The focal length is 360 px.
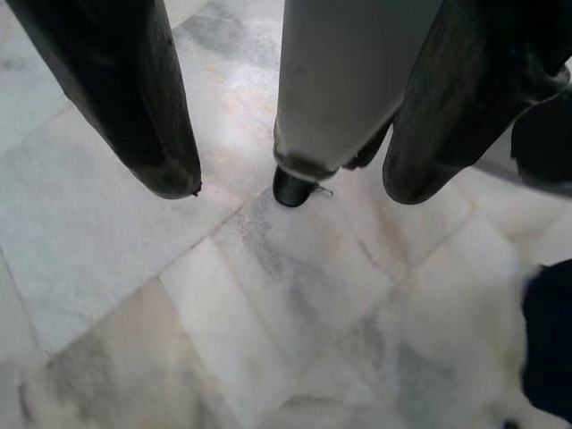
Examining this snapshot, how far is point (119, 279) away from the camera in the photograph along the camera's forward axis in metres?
0.605

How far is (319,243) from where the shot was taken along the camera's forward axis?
0.618 meters

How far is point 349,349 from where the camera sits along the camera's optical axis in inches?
24.43

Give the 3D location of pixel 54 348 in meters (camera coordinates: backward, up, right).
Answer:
(-0.600, -0.234, -0.389)

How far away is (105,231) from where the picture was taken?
605 mm

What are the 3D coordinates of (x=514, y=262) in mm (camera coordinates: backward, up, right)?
(-632, -95, 399)

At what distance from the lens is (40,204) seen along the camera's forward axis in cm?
60.5

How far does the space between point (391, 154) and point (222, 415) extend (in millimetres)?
640

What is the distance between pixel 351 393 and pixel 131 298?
16.10 inches

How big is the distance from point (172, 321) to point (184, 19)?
51.2cm

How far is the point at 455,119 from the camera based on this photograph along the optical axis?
0.221 feet

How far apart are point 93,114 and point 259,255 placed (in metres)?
0.558

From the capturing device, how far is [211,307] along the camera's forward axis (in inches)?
24.10

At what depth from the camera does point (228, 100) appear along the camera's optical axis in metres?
0.614
